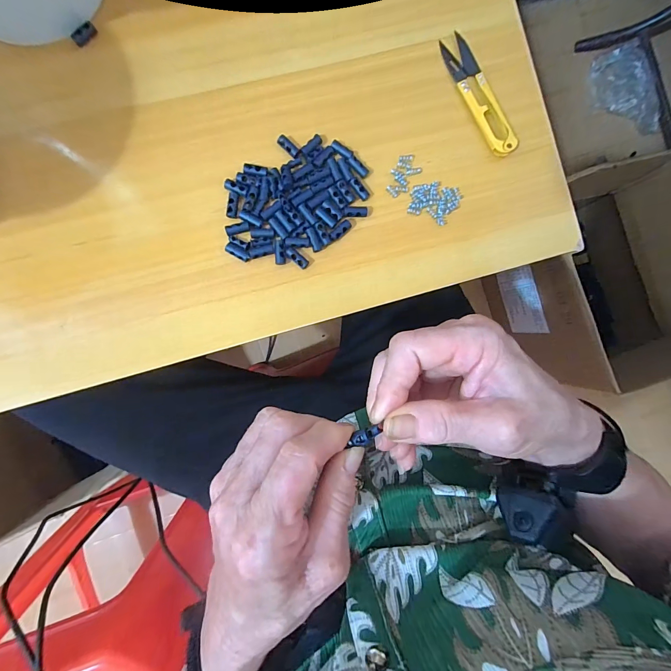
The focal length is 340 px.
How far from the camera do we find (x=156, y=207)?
259mm

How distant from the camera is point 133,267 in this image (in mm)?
256

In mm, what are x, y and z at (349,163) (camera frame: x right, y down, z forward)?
(11, -135, 264)

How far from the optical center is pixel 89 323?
25.1cm

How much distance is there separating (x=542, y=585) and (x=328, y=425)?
151mm

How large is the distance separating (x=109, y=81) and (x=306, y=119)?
0.153m

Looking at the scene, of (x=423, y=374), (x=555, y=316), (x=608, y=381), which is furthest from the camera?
(x=555, y=316)

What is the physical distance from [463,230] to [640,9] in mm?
1145

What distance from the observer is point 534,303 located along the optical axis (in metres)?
0.638

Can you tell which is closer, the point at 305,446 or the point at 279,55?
the point at 305,446

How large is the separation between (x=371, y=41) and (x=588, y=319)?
20.10 inches

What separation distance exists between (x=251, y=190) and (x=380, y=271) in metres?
0.117

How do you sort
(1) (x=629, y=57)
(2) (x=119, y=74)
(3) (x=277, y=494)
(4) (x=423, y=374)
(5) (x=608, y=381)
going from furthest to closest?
(1) (x=629, y=57)
(5) (x=608, y=381)
(2) (x=119, y=74)
(4) (x=423, y=374)
(3) (x=277, y=494)

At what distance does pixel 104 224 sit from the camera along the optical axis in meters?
0.258

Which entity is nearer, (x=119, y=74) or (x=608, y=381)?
(x=119, y=74)

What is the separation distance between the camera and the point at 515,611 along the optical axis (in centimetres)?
18.1

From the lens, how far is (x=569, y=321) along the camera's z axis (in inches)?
22.74

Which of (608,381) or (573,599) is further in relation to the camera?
(608,381)

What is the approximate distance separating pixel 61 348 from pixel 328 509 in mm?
228

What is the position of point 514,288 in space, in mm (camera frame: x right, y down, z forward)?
(363, -96, 685)

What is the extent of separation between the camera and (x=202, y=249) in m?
0.260

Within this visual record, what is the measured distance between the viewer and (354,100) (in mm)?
270

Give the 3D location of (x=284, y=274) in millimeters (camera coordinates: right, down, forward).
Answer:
(-40, -48, 263)
